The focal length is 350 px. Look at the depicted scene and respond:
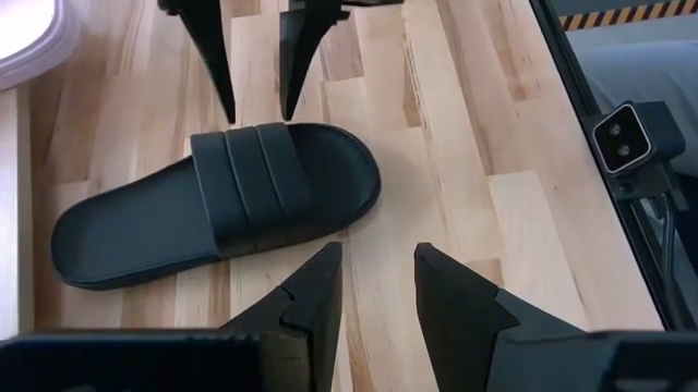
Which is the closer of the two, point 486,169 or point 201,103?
point 486,169

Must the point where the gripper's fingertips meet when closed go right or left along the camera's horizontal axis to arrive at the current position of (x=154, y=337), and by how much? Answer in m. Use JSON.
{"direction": "left", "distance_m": 0.030}

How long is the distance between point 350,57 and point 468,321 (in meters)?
0.334

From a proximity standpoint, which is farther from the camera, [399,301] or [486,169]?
[486,169]

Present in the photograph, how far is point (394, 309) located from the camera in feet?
0.896

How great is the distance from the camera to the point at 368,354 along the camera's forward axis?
0.264 metres

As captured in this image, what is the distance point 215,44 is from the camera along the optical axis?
8.33 inches

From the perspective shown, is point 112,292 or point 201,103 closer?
point 112,292

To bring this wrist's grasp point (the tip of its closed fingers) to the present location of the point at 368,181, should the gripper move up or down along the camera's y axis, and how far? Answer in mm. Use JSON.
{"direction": "up", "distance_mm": 33}

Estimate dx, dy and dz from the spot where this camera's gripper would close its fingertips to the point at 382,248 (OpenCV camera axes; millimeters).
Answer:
(15, 21, 178)

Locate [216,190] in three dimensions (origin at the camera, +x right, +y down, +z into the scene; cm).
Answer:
(-9.2, -0.6, 23.9)

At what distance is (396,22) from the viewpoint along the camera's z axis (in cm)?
37.0

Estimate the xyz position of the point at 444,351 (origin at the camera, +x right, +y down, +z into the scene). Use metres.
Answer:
(0.021, 0.035, 0.081)

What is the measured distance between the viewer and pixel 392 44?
359 millimetres

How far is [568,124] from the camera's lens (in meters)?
0.316

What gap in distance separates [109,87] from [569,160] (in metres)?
0.449

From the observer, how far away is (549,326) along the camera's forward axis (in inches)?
2.37

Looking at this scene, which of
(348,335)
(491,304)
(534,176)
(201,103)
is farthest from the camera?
(201,103)

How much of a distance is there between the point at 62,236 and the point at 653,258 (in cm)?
45.7

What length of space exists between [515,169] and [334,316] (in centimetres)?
27.0

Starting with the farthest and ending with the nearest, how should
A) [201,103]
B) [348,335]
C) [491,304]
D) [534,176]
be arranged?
[201,103]
[534,176]
[348,335]
[491,304]

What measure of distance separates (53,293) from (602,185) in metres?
0.465

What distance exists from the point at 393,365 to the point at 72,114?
0.384 metres

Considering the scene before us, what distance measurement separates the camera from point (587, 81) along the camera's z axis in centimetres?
33.1

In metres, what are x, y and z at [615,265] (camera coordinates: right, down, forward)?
(0.207, 0.052, 0.274)

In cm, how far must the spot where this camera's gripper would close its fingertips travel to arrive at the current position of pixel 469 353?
4.4

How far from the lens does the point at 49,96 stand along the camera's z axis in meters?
0.360
